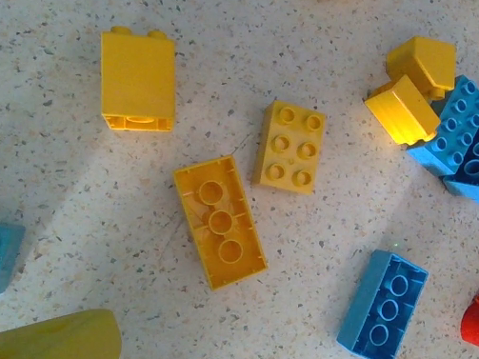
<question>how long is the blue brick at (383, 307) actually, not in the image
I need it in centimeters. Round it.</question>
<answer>Approx. 6 cm.</answer>
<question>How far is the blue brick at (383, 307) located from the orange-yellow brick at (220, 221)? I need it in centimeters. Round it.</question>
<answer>Approx. 12 cm.</answer>
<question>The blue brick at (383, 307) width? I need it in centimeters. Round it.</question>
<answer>Approx. 4 cm.</answer>
